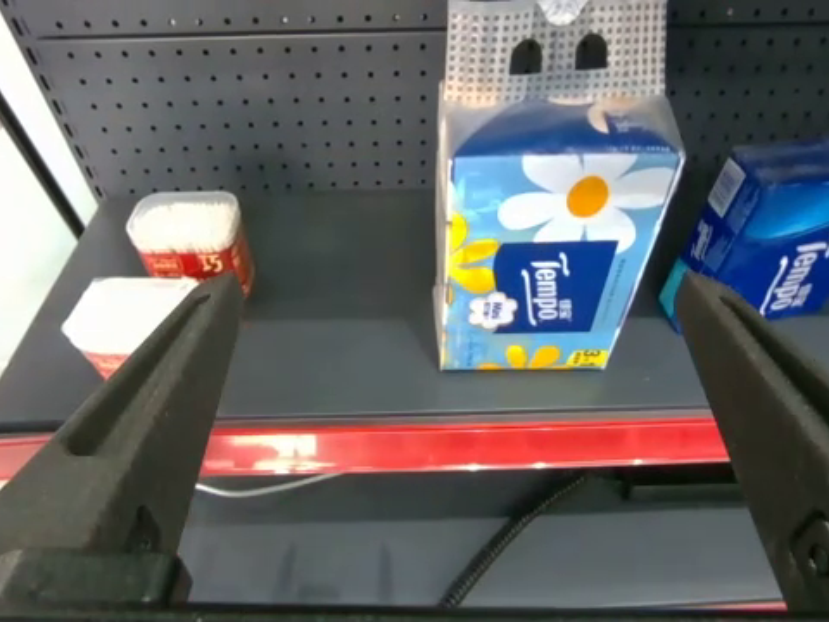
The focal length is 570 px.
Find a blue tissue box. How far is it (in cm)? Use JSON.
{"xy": [558, 171], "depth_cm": 32.5}
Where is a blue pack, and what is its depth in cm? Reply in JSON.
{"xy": [807, 199], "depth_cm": 39.7}
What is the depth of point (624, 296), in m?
0.399
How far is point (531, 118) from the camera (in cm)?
33.1
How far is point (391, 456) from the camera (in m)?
0.438
